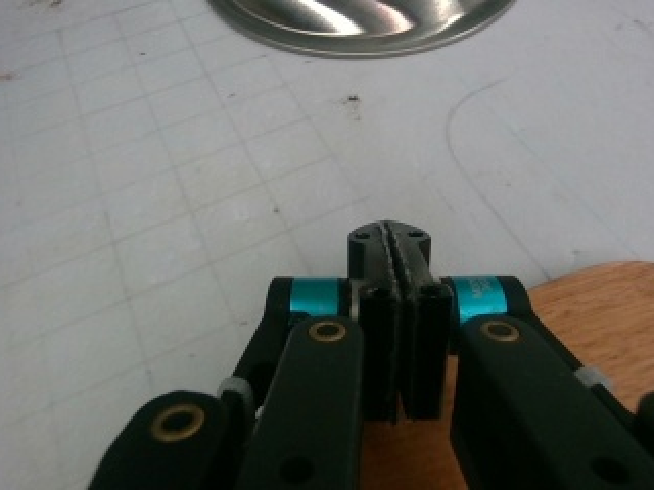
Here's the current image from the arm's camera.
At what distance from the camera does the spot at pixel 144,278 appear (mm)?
Approximately 120 millimetres.
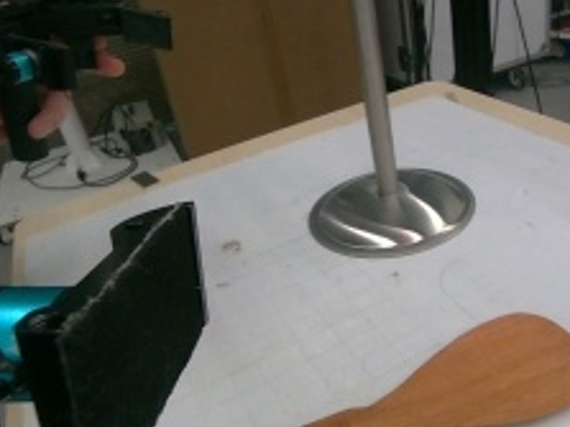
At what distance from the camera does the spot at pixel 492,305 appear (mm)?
Approximately 345 millimetres.
